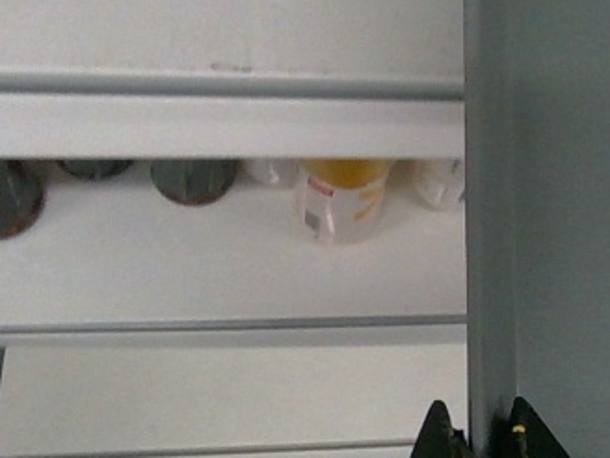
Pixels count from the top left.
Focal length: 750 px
Question: Need the closer of the surface at (168, 457) and the surface at (276, 280) to the camera.
Answer: The surface at (276, 280).

Question: Distance from the surface at (168, 457) to the surface at (372, 328)? A rough figure will do.
Answer: ~330 millimeters.

Question: Is the distance from the camera to the surface at (79, 30) smaller than the distance from the camera to the surface at (294, 252)? Yes or no?
Answer: Yes.

Question: Does the surface at (404, 311) fall at a range of less than 400 millimeters from the camera? Yes or no?
Answer: No.

Question: How much is the distance from the surface at (276, 280) to the surface at (294, 252)? A rough figure will do.
Answer: ~26 millimeters.

